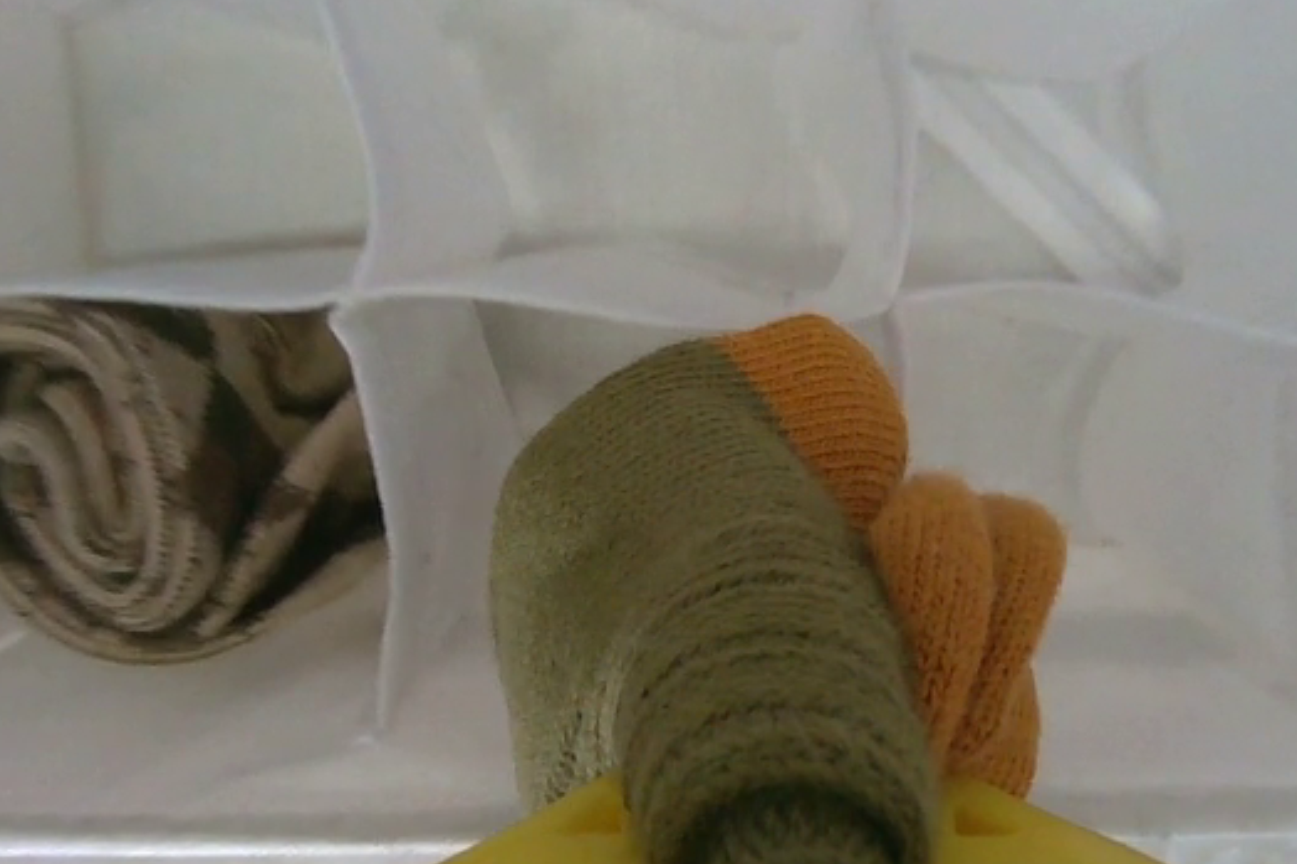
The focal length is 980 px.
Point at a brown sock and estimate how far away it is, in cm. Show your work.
Location: (137, 476)
Opposite edges: (160, 308), (160, 662)
Apparent size = 662 - 308 = 354 px
True size ≈ 5.4 cm
Depth = focal length * true size / apparent size = 980 * 5.4 / 354 = 14.9 cm
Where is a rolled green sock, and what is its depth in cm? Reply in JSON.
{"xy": [706, 600], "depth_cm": 9.0}
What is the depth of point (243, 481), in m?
0.150
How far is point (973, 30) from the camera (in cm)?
17.3
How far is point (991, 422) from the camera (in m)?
0.237
